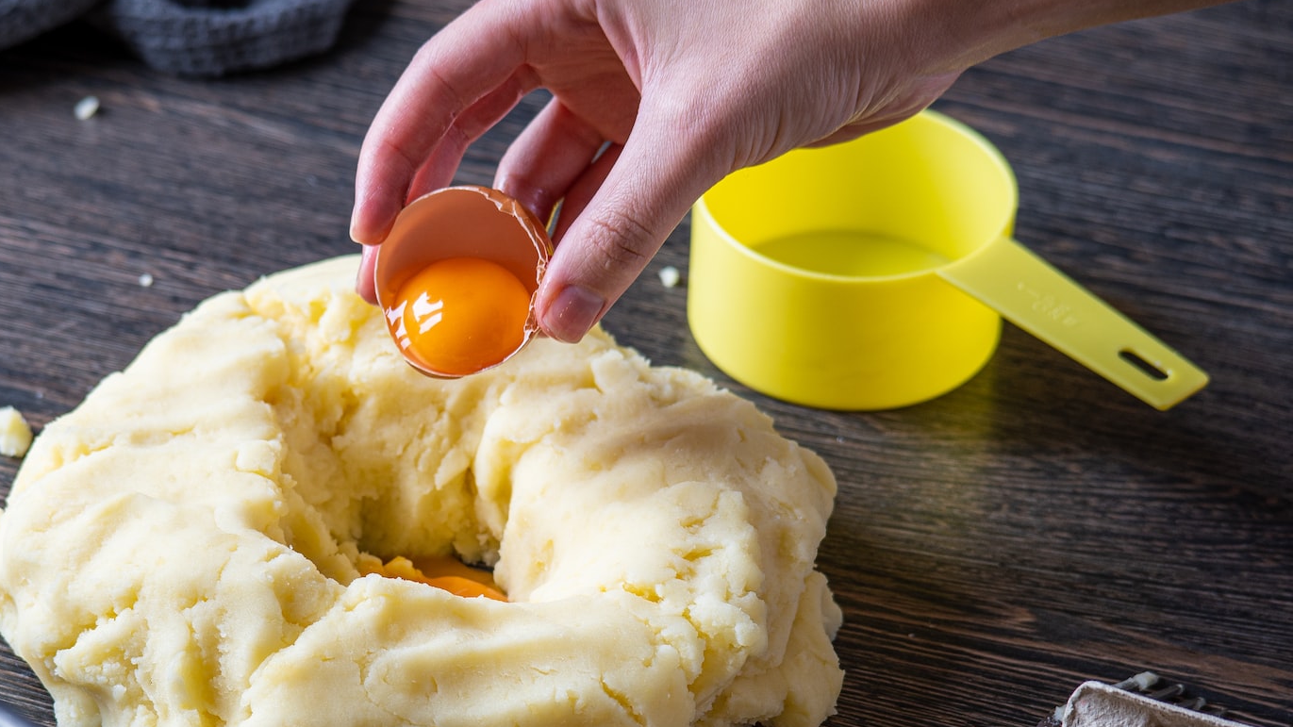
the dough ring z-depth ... 550 millimetres.
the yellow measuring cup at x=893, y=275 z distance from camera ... 653 millimetres.
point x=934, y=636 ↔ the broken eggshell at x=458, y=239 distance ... 158 millimetres.
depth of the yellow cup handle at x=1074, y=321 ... 648 millimetres.
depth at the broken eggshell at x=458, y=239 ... 596 millimetres.
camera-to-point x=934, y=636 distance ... 616 millimetres.
